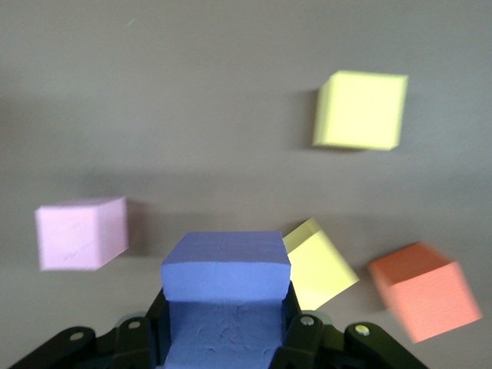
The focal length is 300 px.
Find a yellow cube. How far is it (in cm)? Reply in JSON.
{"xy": [321, 273], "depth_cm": 27.6}
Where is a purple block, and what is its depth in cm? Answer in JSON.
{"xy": [82, 234], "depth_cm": 28.9}
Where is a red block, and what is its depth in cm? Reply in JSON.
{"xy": [423, 286], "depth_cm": 26.8}
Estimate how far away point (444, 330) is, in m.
0.271
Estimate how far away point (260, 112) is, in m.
0.323
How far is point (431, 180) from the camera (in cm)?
31.7
